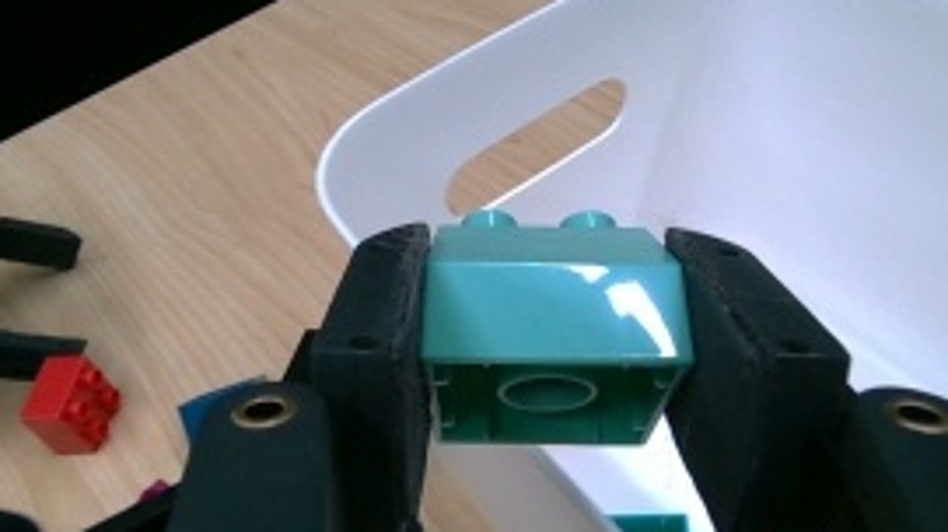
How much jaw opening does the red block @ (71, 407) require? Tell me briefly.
About 39 millimetres, judging by the image.
